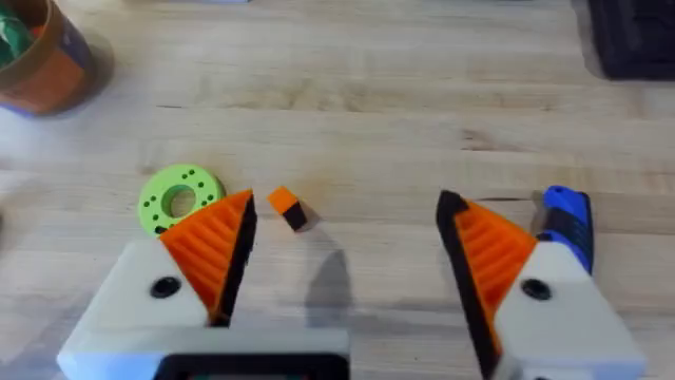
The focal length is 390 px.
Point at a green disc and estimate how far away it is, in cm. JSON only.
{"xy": [181, 177], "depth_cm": 42.3}
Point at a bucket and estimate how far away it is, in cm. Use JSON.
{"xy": [47, 77], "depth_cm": 41.8}
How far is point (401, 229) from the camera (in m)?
0.419
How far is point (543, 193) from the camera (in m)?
0.429
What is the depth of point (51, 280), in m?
0.410
